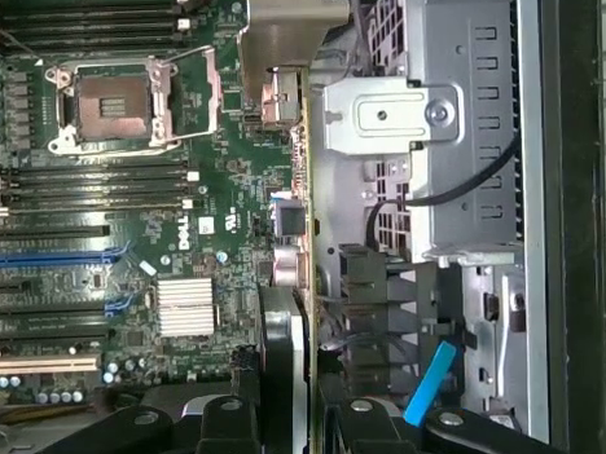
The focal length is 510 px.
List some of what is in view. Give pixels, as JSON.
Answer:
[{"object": "gpu", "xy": [293, 17]}]

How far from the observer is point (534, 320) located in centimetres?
27.0

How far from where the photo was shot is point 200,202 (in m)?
0.393

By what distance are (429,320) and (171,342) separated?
19.7 cm

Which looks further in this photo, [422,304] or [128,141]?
[128,141]

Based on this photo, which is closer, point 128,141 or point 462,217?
point 462,217

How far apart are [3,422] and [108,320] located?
104 mm

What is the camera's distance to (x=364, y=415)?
0.107 meters

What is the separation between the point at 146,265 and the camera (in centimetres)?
39.2

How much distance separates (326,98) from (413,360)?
0.582 feet

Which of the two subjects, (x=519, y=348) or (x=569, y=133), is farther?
(x=519, y=348)

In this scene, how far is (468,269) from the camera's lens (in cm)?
34.2

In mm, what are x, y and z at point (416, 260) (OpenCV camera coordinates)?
(73, 22, 338)

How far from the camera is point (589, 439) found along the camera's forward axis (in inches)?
10.92

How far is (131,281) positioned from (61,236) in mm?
65

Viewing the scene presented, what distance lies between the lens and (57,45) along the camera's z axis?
37.5cm

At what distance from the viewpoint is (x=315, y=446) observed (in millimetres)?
132

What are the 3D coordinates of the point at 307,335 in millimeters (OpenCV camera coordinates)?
(1, 29, 139)
